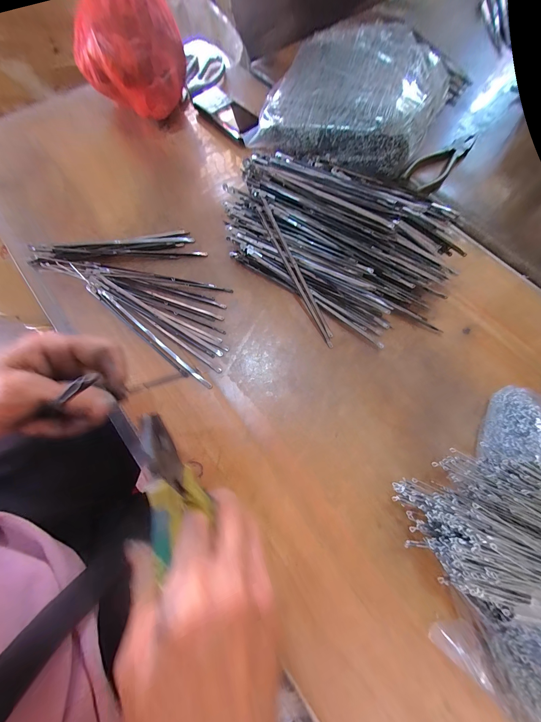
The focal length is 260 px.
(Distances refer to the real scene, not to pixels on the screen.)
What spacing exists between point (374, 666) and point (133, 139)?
30.13 inches

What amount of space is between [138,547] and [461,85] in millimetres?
774

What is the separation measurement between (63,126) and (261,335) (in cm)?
69.9

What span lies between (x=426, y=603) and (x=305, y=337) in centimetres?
25.8

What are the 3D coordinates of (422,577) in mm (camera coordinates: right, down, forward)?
(130, 185, 220)

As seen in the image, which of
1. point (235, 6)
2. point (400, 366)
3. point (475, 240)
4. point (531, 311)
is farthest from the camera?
point (235, 6)

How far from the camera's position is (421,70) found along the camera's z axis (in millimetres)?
366

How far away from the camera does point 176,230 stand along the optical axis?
343 mm

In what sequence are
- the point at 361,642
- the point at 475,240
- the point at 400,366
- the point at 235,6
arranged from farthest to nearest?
the point at 235,6, the point at 475,240, the point at 400,366, the point at 361,642

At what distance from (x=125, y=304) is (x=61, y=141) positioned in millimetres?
573

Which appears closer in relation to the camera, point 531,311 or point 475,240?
point 531,311

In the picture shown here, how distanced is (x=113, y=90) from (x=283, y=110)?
268 mm

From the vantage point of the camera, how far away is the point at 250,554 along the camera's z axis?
0.527 feet

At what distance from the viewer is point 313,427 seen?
0.263 meters

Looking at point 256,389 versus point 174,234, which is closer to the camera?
point 256,389

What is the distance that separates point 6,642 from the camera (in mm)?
194

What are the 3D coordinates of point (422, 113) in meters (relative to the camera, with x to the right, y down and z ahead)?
(0.206, -0.335, 0.348)

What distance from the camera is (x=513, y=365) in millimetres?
287

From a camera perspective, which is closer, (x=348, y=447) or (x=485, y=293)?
(x=348, y=447)

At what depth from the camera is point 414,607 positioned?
0.212 m

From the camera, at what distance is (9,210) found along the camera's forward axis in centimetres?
36.2

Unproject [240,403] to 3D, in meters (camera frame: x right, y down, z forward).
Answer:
(-0.032, 0.044, 0.269)

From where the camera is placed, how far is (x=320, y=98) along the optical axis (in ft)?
1.146
